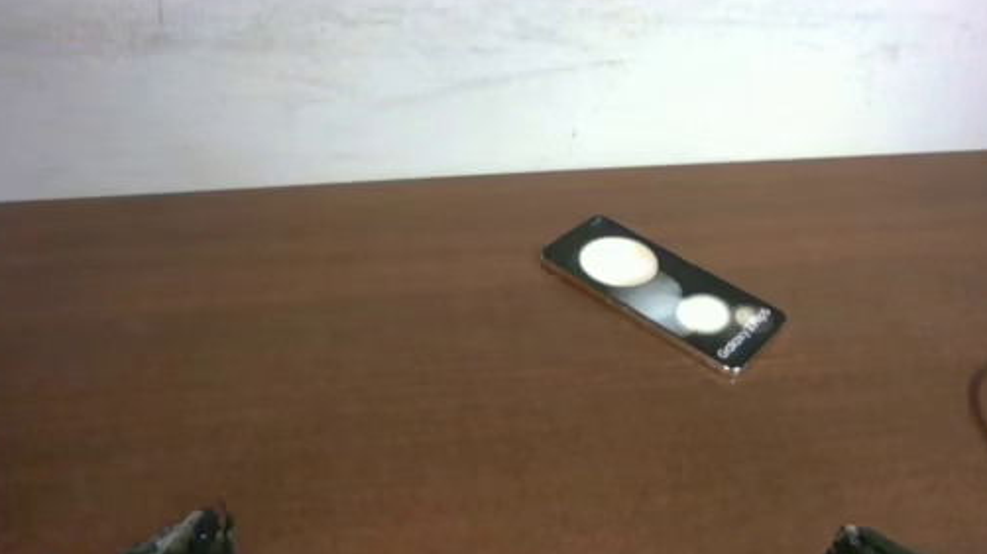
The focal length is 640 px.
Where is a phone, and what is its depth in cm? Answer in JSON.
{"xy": [673, 297], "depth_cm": 43.3}
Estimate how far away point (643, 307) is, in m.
0.43
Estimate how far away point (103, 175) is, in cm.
50.3
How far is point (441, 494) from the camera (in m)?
0.33
